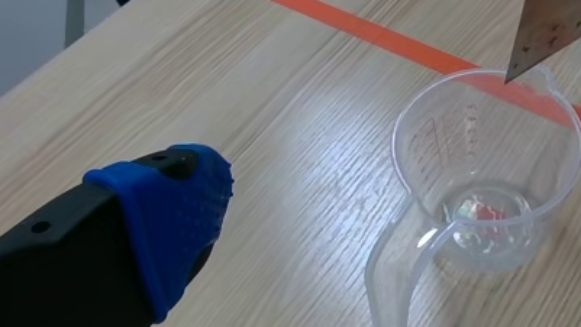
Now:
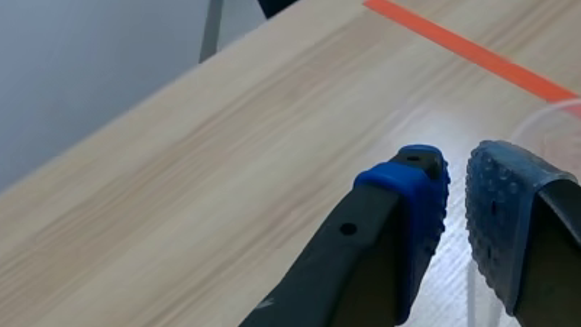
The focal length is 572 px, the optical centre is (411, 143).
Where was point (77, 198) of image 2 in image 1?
out of view
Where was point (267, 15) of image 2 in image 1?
[120, 1]
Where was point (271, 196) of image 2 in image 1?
hidden
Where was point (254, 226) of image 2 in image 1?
hidden
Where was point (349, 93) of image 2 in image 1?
[222, 84]
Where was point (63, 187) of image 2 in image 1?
out of view
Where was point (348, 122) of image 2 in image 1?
[223, 117]
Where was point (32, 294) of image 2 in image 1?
out of view
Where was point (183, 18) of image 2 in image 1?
[37, 8]
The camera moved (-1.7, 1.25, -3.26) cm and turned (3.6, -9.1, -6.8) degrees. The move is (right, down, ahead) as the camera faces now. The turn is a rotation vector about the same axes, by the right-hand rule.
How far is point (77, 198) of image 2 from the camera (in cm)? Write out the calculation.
Match in image 1: out of view, so can't triangulate
Depth ~ 45.9 cm
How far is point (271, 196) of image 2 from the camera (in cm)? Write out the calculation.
Match in image 1: hidden, so can't triangulate
Depth ~ 43.2 cm
